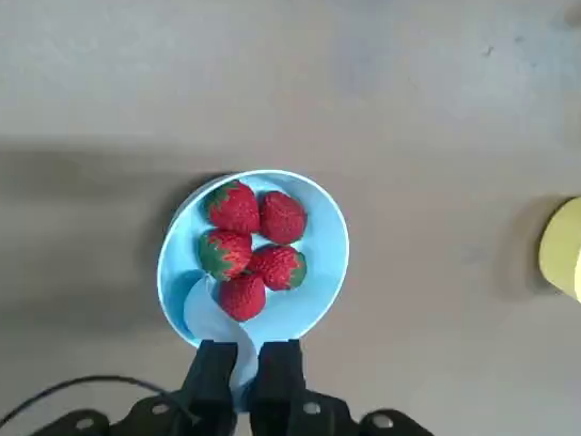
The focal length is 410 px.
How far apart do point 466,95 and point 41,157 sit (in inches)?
12.18

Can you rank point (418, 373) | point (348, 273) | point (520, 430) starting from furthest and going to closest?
point (520, 430) > point (418, 373) > point (348, 273)

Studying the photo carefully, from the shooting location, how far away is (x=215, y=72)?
248 mm

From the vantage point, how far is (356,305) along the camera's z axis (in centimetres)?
34.8

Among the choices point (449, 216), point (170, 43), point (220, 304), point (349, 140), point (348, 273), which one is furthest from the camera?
point (449, 216)

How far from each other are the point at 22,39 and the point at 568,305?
0.588 m

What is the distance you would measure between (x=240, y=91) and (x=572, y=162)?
0.360m

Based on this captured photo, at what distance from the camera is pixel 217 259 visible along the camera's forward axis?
238 millimetres

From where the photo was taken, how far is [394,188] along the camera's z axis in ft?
1.091

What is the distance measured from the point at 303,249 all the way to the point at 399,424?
18.9 centimetres

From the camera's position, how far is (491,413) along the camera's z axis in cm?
49.2

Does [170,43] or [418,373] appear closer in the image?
[170,43]

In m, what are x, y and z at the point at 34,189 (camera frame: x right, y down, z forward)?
(-0.140, -0.016, 0.221)

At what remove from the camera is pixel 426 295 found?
385 mm

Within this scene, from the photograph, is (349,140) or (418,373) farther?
(418,373)

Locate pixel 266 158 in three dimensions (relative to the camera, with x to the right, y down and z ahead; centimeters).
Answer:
(-1.6, -3.9, 27.7)

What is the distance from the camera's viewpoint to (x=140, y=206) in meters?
0.249

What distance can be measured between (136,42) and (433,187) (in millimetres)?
250

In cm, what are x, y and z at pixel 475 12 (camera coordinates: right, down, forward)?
(14.1, -15.7, 32.2)

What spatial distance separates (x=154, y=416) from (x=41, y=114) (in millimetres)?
184

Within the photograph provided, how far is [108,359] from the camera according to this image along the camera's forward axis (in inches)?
10.41

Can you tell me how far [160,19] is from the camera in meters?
0.227

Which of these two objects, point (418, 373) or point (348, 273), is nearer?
point (348, 273)
